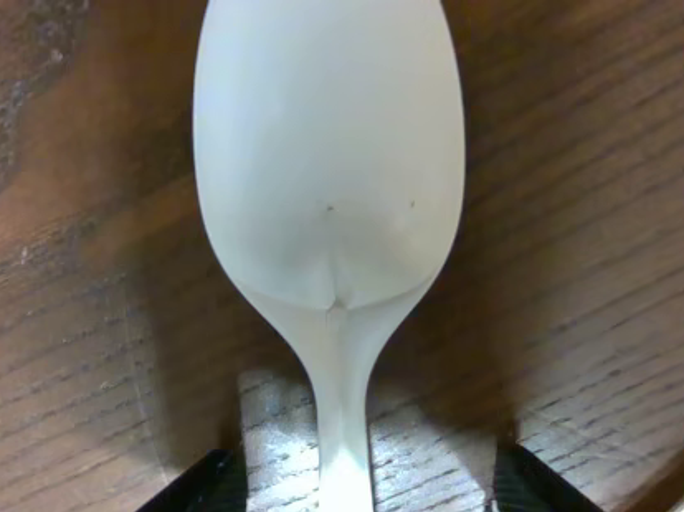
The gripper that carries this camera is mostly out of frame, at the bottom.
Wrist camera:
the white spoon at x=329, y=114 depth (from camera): 3 inches
